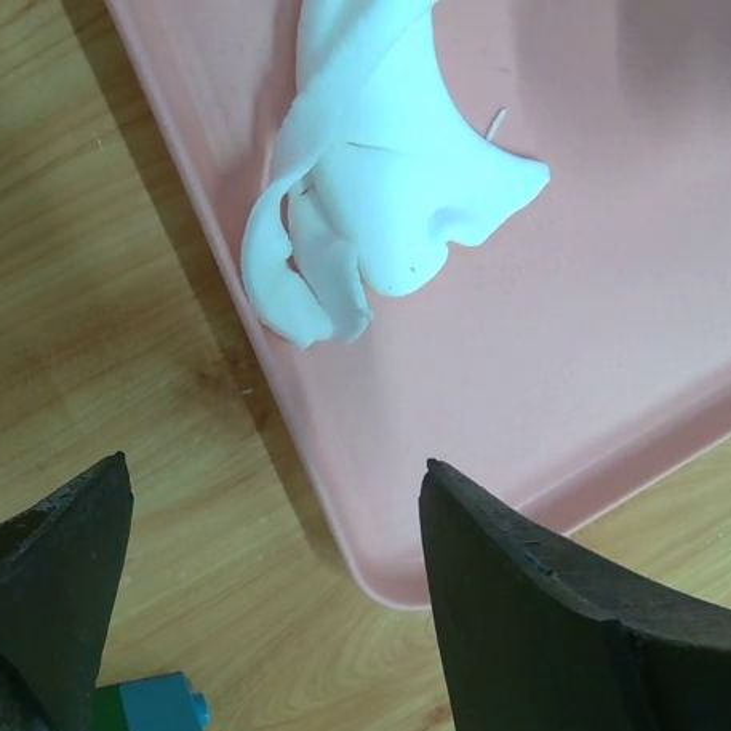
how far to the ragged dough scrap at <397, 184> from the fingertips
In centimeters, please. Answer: Looks like 7 centimeters.
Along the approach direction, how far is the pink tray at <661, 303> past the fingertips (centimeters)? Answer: The pink tray at <661, 303>: 7 centimeters.
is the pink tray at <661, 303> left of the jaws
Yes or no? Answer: No
